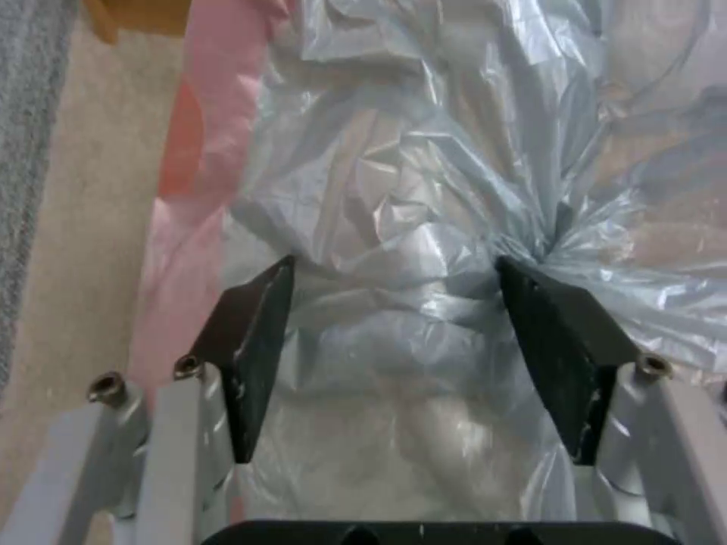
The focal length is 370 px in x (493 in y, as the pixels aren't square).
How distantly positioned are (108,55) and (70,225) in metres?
0.14

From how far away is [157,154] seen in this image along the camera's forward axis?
0.38m

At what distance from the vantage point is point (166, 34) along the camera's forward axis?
15.75 inches

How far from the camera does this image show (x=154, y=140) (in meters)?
0.38

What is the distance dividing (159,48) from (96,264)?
18.8 centimetres

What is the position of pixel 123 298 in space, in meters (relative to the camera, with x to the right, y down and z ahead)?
(-0.223, 0.018, 0.342)

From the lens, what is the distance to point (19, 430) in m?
0.30

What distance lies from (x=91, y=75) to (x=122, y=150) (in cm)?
7.3

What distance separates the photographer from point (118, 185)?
362 millimetres

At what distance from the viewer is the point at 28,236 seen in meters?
0.34

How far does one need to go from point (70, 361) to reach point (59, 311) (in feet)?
0.12

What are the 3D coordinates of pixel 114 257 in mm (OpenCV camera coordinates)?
(-236, -10, 348)

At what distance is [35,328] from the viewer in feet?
1.06

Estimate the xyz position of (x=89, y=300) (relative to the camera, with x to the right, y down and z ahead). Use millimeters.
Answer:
(-252, 19, 336)

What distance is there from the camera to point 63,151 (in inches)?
14.18

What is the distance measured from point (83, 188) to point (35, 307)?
0.09 metres

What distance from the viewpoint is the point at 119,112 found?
0.38 m

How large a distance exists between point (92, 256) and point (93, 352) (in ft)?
0.22
